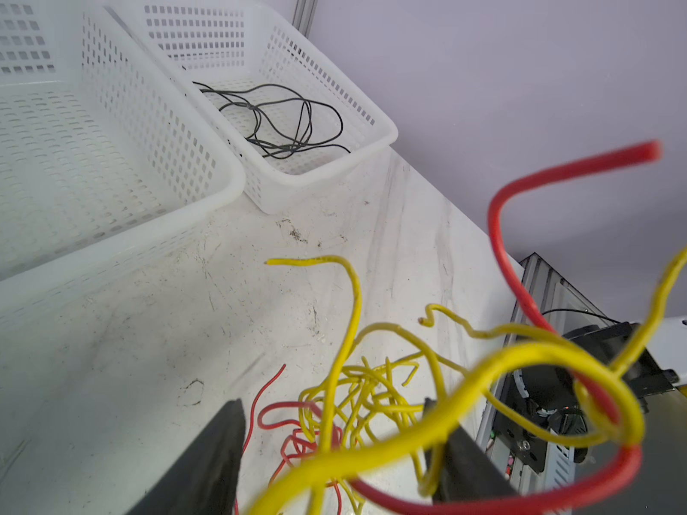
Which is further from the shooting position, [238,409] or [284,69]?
[284,69]

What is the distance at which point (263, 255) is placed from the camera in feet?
1.190

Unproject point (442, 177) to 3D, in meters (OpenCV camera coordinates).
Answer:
(0.228, -0.175, 0.680)

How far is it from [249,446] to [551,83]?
0.659 meters

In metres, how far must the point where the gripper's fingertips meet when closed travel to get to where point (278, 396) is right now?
0.218

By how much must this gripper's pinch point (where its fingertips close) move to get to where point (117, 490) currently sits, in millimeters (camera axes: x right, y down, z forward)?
(-163, 111, 115)

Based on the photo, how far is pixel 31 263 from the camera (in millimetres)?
252

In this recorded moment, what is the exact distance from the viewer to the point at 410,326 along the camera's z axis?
1.317 feet

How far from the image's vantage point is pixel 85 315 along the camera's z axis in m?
0.255

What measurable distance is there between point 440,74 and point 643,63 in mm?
297

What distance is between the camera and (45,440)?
20.7 cm

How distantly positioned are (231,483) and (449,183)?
2.269 feet

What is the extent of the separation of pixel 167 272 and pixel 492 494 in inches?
12.87

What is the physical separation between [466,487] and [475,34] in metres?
0.653

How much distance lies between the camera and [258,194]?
361 mm

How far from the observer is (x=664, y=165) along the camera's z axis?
1.545ft

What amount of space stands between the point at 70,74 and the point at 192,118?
0.744 ft

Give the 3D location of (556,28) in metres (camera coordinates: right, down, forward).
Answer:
(0.335, -0.338, 0.462)

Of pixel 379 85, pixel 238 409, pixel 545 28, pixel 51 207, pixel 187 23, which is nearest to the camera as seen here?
pixel 238 409

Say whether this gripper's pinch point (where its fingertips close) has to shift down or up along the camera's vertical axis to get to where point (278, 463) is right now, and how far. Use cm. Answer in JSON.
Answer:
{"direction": "down", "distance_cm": 12.3}

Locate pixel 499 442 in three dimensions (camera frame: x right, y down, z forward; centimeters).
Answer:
(19.3, 21.4, 36.9)

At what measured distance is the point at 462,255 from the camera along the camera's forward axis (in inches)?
21.03

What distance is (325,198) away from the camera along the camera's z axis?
463 mm

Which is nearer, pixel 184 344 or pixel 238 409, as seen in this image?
pixel 238 409

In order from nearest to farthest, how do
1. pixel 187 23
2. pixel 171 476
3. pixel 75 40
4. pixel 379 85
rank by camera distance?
pixel 171 476 → pixel 75 40 → pixel 187 23 → pixel 379 85

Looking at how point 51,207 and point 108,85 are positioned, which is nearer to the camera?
point 51,207

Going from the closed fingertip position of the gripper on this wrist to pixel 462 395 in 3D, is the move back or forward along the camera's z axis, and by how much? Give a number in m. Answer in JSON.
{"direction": "back", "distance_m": 0.027}
